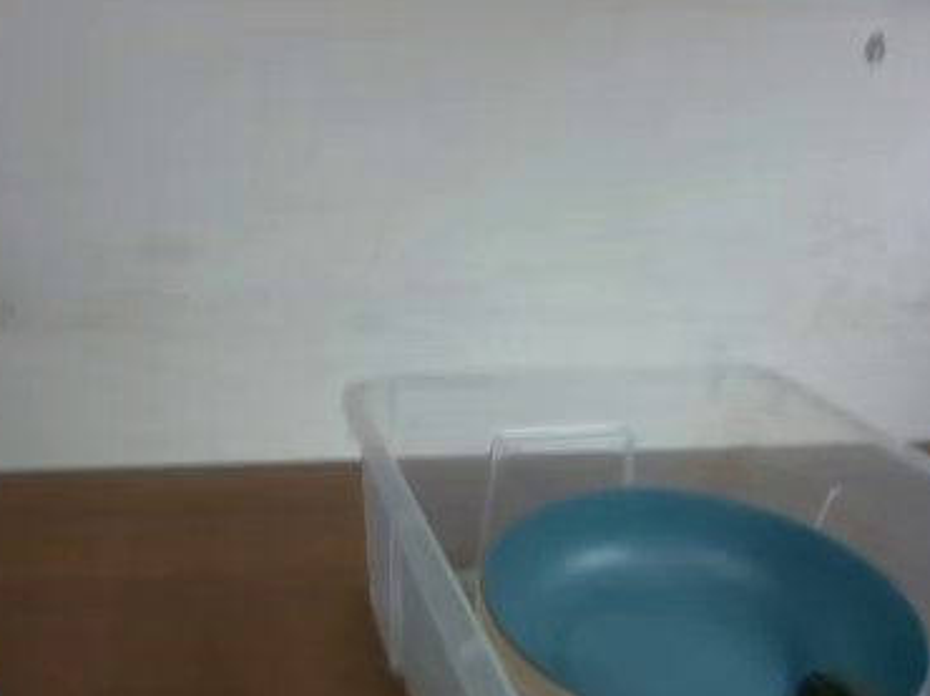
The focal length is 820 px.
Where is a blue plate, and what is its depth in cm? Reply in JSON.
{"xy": [674, 601], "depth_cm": 45.9}
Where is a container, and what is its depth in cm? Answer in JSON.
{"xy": [486, 445], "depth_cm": 48.7}
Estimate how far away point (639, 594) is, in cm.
46.5
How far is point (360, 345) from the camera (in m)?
0.639
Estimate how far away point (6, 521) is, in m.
0.561
